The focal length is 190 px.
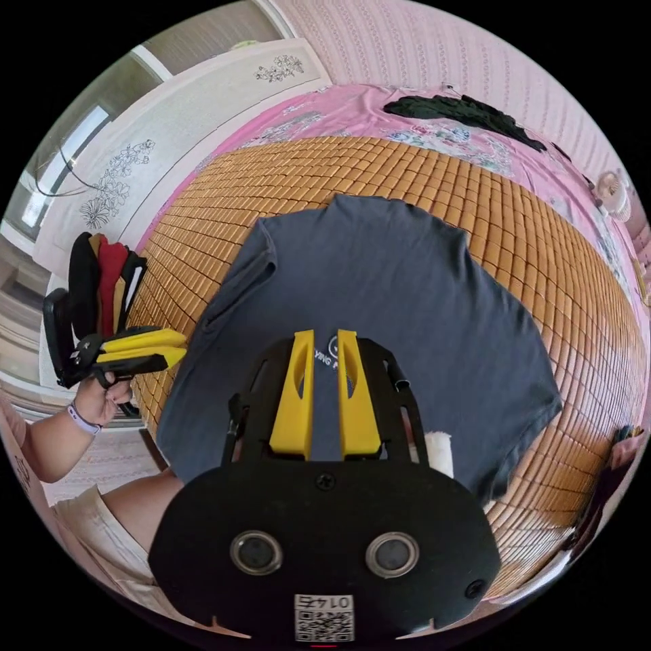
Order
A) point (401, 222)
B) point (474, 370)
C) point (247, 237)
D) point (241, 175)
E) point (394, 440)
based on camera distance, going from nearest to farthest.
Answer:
point (394, 440) → point (474, 370) → point (401, 222) → point (247, 237) → point (241, 175)

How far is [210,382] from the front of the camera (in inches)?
10.30

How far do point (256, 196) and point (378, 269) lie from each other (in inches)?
13.65

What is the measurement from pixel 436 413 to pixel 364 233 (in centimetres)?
25.4

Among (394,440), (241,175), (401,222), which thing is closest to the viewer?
(394,440)

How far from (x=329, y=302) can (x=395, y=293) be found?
84 mm

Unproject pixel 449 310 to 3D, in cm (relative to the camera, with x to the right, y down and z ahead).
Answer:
(15.2, -2.5, 20.2)

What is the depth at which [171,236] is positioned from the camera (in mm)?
450

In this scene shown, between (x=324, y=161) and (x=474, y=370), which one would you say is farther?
(x=324, y=161)

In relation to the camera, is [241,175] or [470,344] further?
[241,175]

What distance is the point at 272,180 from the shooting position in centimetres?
36.4

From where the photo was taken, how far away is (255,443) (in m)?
0.06

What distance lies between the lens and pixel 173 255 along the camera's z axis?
16.00 inches

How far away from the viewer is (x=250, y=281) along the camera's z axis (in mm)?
278

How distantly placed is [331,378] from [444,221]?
28.7 centimetres

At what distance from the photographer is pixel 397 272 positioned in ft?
0.76

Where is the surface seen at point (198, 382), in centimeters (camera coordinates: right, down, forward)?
(-21.1, 8.5, 26.8)

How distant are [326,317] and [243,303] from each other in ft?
0.45

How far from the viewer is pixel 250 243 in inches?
11.92

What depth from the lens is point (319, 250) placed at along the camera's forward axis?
0.26 m

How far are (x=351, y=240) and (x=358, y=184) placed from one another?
149 mm

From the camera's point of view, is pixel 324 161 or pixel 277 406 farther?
pixel 324 161

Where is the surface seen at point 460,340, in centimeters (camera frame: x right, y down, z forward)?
(16.0, 1.0, 19.1)
